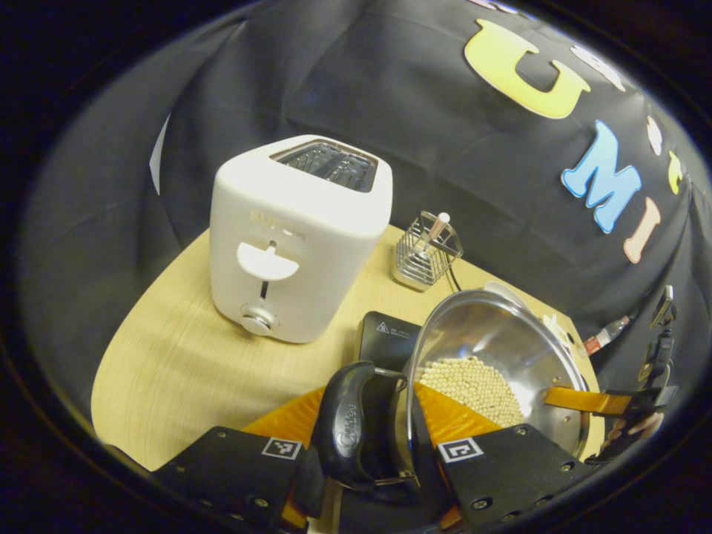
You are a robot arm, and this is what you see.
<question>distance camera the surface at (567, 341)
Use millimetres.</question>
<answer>Approximately 479 millimetres.</answer>
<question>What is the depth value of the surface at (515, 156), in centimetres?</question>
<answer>Approximately 39.9 centimetres.</answer>
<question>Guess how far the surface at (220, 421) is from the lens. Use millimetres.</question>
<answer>Approximately 136 millimetres.</answer>
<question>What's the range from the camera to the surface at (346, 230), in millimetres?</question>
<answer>Approximately 135 millimetres.</answer>
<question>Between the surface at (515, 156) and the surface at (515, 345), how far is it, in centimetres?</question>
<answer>Approximately 47.1 centimetres.</answer>
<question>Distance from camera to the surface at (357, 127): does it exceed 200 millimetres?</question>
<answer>Yep.</answer>
